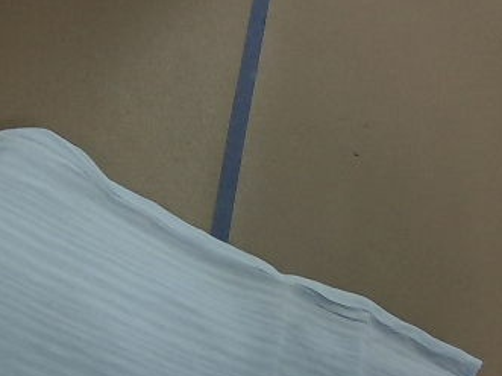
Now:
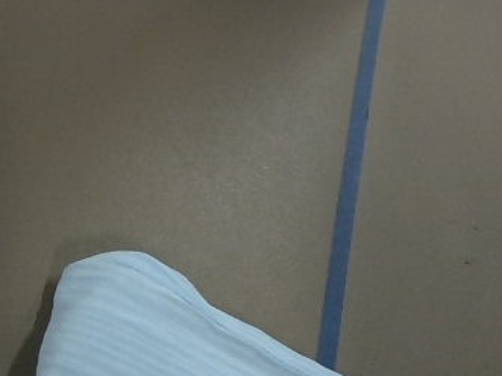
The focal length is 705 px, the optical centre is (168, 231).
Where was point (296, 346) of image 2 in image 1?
[189, 218]
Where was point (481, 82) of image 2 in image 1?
out of view
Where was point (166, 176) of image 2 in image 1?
[71, 66]
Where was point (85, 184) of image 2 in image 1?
out of view
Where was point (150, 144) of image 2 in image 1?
[57, 38]
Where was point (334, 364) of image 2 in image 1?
[224, 235]
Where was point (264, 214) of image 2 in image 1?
[163, 103]
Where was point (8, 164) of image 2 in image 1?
out of view
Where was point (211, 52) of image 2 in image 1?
out of view
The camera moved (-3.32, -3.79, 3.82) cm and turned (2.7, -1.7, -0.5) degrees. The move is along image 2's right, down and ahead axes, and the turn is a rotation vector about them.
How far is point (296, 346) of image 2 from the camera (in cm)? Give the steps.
Match in image 1: (189, 218)
Lens distortion: small
Corrected for the turn = (189, 218) rotated by (-2.7, 1.7, 0.5) degrees = (210, 252)
Parallax in y = 252 − 346 = -94 px
Pixels from centre = 252 − 231 = 21 px
Depth = (focal length × move down − pixels from centre × move ahead) ÷ parallax = (705 × (-3.79) − 21 × 3.82) ÷ (-94) = (-2671.95 − 80.22) ÷ (-94) = -2752.17 ÷ (-94) = 29.3 cm
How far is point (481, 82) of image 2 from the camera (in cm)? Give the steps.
Match in image 1: out of view, so can't triangulate
Depth ≈ 38.8 cm
